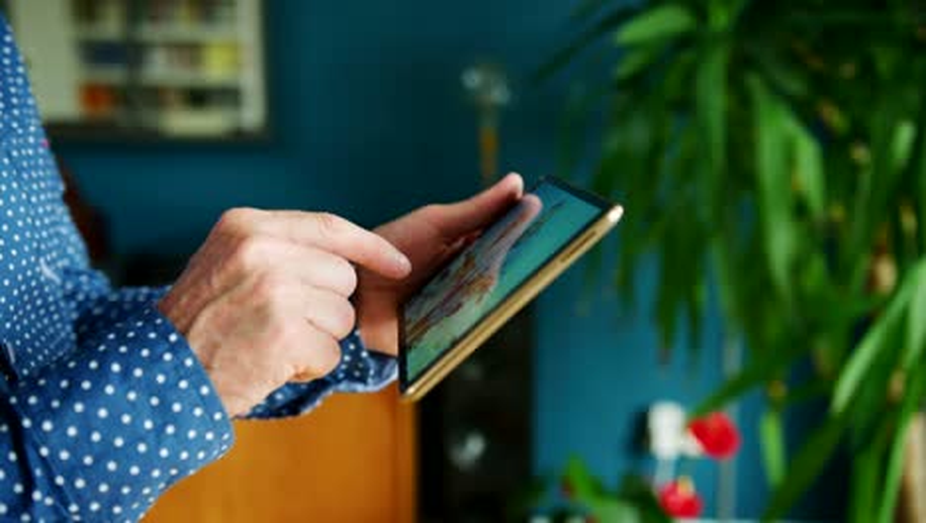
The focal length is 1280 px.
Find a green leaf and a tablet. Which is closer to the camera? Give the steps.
Green leaf: pixel (774, 185), depth ~ 159.6 cm
Tablet: pixel (495, 280), depth ~ 91.8 cm
Depths: 91.8 < 159.6
Answer: tablet
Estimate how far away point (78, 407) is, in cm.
86.8
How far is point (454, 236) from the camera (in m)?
1.114
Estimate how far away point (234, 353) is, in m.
0.911
